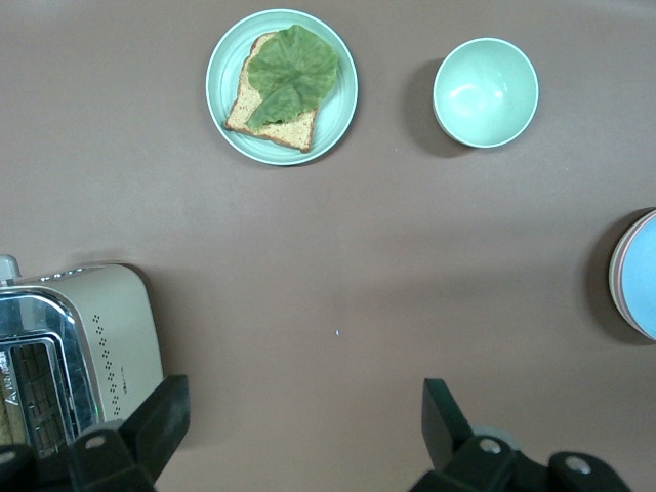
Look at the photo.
Question: Do I correct left or right to get aligned with the toaster near (80, 363)?
Answer: Left.

Question: After going 18in forward, am I still short of the toaster near (80, 363)?
Answer: No.

